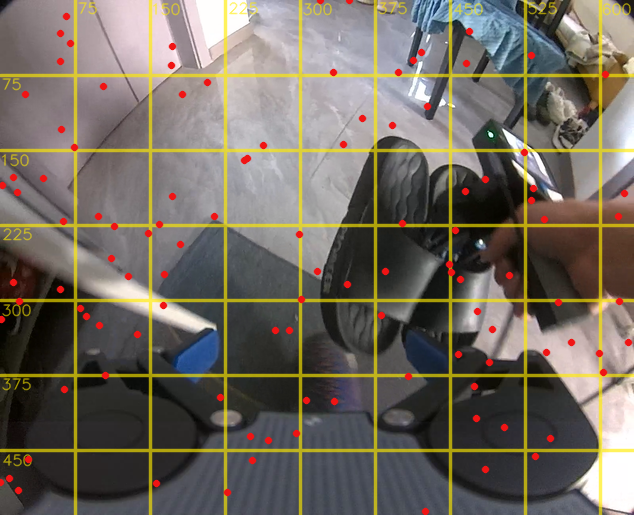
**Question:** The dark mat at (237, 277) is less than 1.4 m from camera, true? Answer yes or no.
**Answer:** yes

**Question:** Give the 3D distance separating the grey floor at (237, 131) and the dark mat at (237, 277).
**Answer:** 0.441 m

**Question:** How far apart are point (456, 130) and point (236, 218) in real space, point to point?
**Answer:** 0.720 m

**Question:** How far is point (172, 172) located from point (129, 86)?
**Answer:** 0.453 m

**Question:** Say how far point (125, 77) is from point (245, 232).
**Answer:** 0.752 m

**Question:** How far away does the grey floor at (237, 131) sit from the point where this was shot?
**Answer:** 0.769 m

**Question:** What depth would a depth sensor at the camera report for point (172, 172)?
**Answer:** 0.721 m

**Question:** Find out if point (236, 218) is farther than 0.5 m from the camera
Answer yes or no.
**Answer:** yes

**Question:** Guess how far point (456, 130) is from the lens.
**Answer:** 0.793 m

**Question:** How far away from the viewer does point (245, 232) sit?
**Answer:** 0.658 m

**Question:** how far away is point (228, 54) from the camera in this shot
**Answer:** 0.929 m

